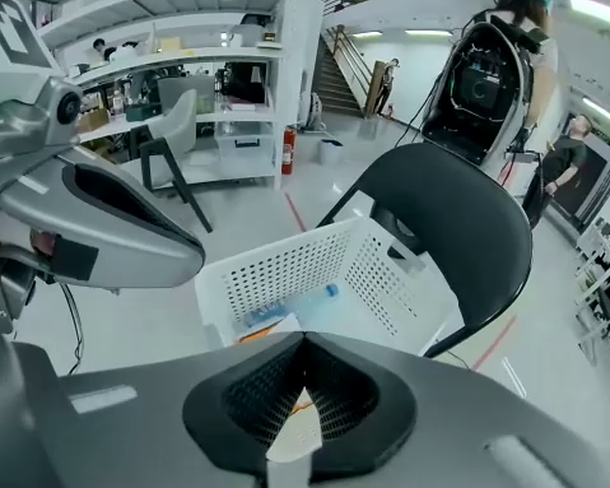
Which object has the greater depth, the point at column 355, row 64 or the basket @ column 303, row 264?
the point at column 355, row 64
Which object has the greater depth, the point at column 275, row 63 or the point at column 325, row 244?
the point at column 275, row 63
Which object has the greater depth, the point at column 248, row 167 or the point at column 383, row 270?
the point at column 248, row 167
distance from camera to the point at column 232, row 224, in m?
~1.25 m
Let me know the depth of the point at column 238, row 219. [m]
~1.29 m
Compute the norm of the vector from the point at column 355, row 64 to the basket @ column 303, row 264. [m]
~5.43 m
